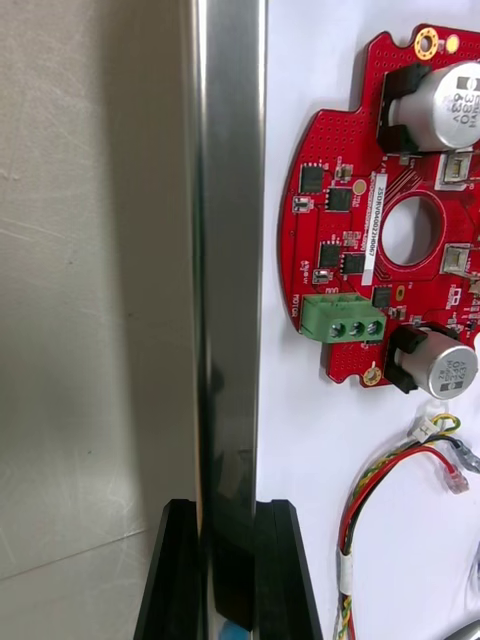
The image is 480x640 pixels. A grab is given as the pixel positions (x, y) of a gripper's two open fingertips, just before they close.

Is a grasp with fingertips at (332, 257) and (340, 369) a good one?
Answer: Yes

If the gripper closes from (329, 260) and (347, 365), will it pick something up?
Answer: Yes

